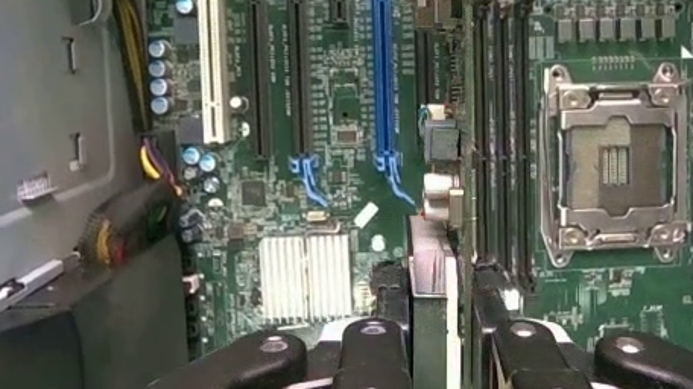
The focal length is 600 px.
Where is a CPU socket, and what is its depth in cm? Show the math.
Location: (610, 137)
Edges: (611, 84), (615, 248)
Span in pixels = sqrt((615 - 611)**2 + (248 - 84)**2) = 164 px
Physical span ~ 8.3 cm
Distance = focal length * physical span / span in pixels = 600 * 8.3 / 164 = 30.4 cm
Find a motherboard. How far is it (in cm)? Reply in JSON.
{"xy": [306, 81], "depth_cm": 28.9}
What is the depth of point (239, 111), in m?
0.293
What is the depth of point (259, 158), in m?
0.290
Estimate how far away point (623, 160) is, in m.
0.301
